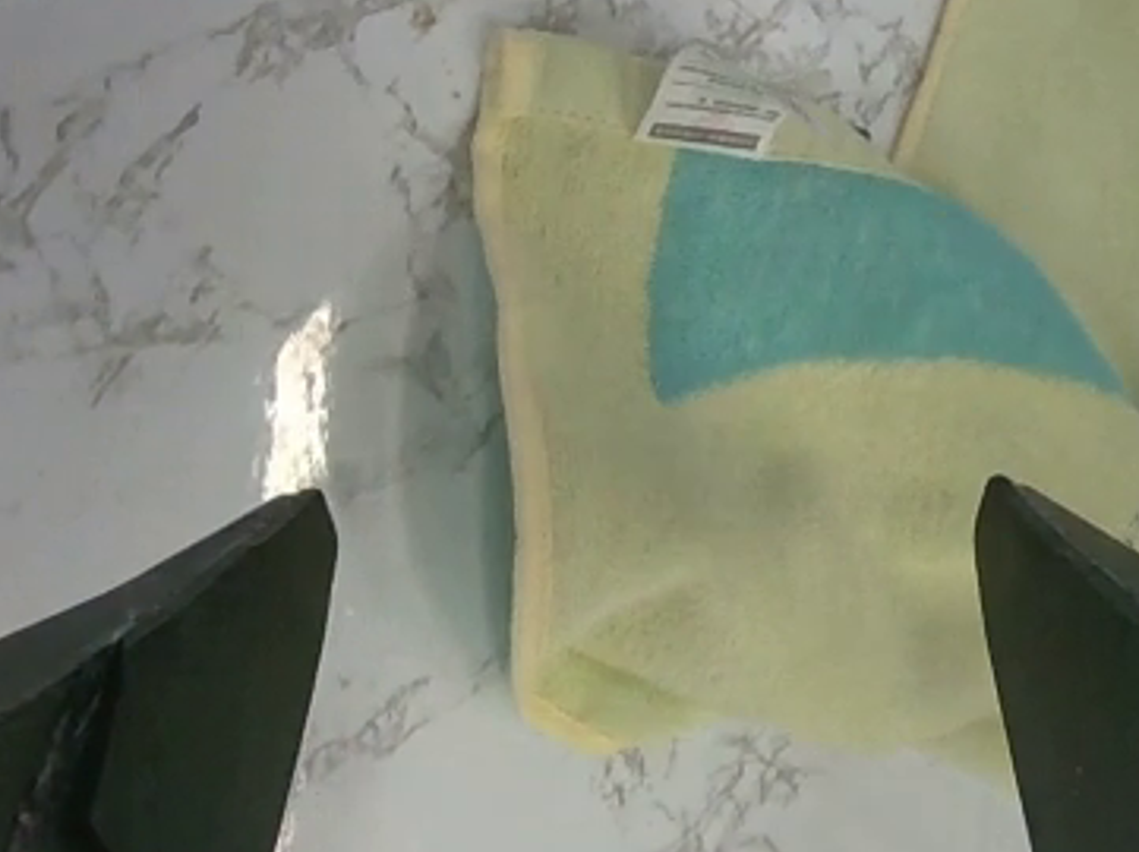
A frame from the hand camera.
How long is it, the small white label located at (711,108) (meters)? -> 0.028 m
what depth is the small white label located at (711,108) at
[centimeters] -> 26.7 cm
